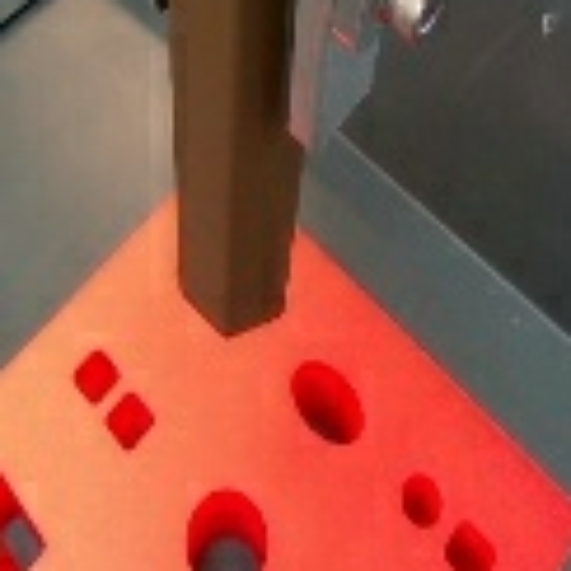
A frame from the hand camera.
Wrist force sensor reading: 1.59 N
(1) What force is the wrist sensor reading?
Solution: 1.59 N
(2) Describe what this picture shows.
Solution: A long, straight-sided piece is above a board with holes of different shapes, with grey walls around it.
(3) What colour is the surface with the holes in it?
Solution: Red to orange
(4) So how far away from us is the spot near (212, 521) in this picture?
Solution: Close to 35.4 cm.
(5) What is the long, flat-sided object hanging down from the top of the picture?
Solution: It looks like a peg or bar with several flat sides.
